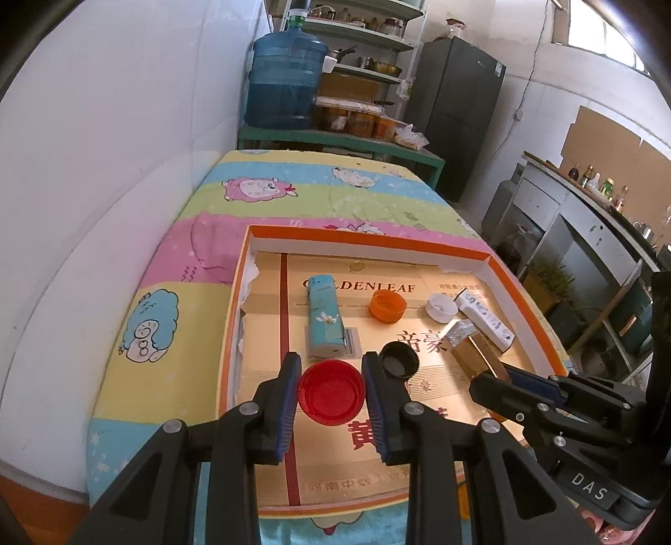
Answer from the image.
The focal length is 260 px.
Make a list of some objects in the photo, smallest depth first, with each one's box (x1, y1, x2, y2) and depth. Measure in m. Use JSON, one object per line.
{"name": "shallow orange-rimmed box", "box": [218, 226, 566, 517], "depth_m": 0.124}
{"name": "orange-brown food container", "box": [369, 290, 407, 324], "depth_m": 0.214}
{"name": "white bottle cap", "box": [425, 293, 458, 324], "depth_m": 0.222}
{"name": "small white box", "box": [455, 289, 515, 352], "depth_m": 0.235}
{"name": "orange-brown food container", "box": [320, 107, 349, 133], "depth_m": 0.810}
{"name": "orange-brown food container", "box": [347, 112, 377, 138], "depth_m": 0.842}
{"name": "orange-brown food container", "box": [373, 117, 396, 142], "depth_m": 0.868}
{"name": "green metal shelf", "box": [333, 63, 401, 85], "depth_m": 1.389}

